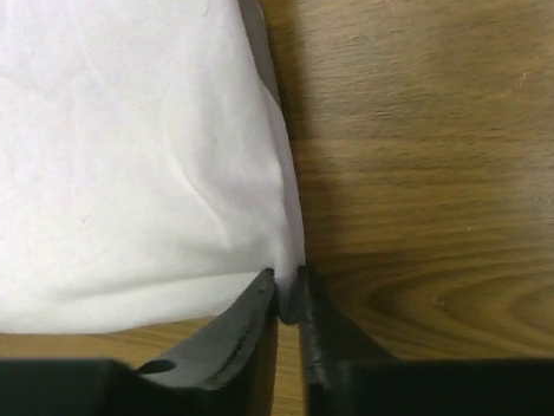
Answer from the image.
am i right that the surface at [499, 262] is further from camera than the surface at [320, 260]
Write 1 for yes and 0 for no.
0
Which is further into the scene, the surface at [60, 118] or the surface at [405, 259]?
The surface at [60, 118]
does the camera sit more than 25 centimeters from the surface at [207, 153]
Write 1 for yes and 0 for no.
0
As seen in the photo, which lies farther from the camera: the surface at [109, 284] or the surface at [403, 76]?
The surface at [109, 284]
